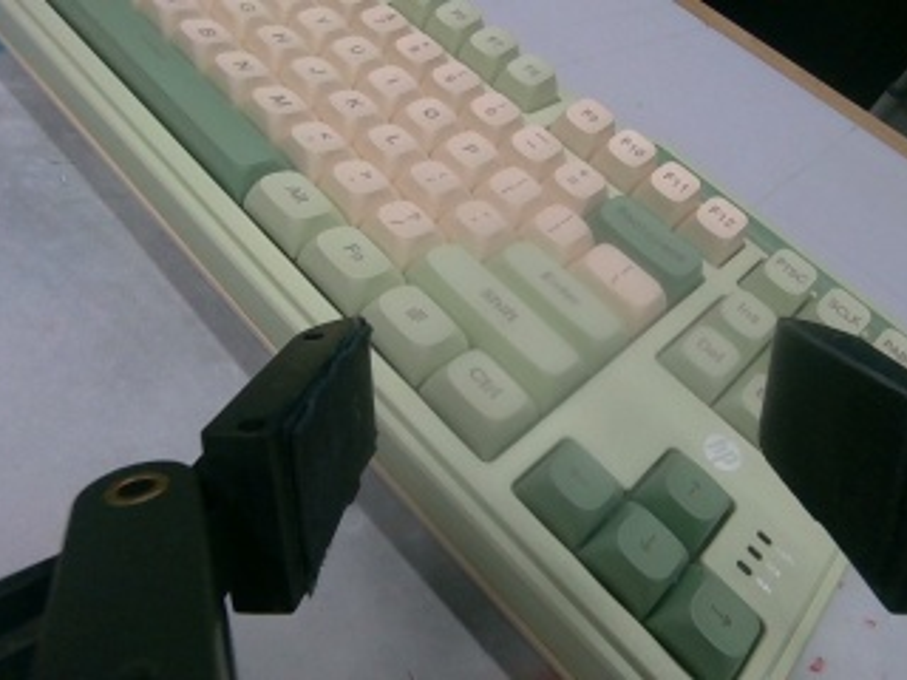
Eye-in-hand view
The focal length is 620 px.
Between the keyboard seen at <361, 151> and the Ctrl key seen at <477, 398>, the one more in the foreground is the Ctrl key.
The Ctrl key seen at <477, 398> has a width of 2.2 cm.
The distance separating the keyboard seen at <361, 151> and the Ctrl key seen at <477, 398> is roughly 8.9 cm.
